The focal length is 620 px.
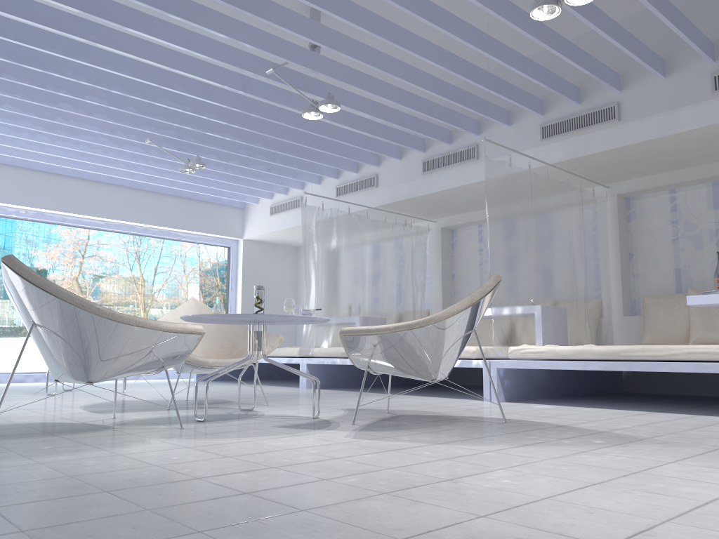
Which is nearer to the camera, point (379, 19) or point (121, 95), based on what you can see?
point (379, 19)

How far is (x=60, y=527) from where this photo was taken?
4.00ft

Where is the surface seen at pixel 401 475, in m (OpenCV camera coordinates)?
(0.12, 0.58, 1.76)

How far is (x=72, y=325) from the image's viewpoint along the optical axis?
2.59 metres

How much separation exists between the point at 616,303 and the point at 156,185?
19.0ft

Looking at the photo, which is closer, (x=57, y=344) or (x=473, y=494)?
(x=473, y=494)

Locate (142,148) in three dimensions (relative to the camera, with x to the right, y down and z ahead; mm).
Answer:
(-2318, -1296, 6662)

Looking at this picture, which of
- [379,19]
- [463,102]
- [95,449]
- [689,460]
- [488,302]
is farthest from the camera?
[463,102]

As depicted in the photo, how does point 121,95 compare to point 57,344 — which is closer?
point 57,344

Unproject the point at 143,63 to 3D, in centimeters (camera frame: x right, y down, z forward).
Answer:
(-169, -162, 489)

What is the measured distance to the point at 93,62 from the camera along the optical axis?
15.1 feet

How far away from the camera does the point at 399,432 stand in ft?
8.93

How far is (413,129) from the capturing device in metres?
5.94

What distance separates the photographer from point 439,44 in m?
5.55

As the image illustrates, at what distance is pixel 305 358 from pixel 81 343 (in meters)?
3.58

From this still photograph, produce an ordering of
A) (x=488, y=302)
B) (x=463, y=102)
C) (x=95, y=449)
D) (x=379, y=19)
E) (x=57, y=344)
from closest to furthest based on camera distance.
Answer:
(x=95, y=449) < (x=57, y=344) < (x=488, y=302) < (x=379, y=19) < (x=463, y=102)

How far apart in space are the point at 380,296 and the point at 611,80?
10.6 ft

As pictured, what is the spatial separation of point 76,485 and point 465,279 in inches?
247

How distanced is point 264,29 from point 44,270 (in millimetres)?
5531

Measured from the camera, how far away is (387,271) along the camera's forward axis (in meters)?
7.02

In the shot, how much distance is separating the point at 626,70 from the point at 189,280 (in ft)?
24.7

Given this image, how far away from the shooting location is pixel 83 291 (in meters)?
9.21

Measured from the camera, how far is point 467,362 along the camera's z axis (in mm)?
4652
